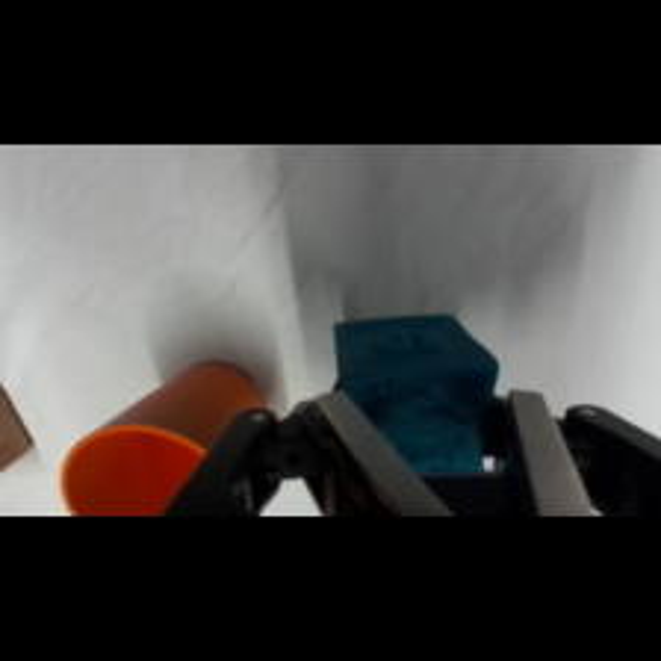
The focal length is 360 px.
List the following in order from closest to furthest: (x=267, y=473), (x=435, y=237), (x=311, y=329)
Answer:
1. (x=267, y=473)
2. (x=435, y=237)
3. (x=311, y=329)

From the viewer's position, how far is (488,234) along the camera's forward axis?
0.578 ft

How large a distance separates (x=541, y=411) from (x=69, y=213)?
230mm

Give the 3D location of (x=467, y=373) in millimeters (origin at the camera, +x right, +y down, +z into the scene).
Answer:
(46, 13, 121)

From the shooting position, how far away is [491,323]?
0.191 meters

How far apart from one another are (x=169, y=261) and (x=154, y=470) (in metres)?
0.114

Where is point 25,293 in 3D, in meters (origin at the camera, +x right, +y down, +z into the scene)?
(-0.174, -0.024, 0.203)

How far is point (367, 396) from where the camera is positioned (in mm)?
123

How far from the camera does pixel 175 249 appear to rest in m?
0.189

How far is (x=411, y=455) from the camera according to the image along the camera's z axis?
12.8cm

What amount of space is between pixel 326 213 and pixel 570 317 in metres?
0.138

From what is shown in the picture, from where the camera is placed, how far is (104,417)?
0.228m

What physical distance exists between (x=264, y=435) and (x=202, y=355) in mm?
120

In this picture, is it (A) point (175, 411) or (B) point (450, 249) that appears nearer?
(A) point (175, 411)

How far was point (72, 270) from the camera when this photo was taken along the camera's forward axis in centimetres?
19.6

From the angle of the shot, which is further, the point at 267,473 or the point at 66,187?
the point at 66,187

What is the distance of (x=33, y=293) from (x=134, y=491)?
0.414ft

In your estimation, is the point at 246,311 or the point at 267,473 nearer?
the point at 267,473

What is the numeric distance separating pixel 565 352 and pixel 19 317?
310 millimetres

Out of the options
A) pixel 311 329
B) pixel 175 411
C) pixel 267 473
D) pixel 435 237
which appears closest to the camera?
pixel 267 473

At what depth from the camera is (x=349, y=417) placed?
0.099 meters

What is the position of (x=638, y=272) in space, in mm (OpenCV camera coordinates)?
(152, -31, 177)

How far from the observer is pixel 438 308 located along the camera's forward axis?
19.0cm
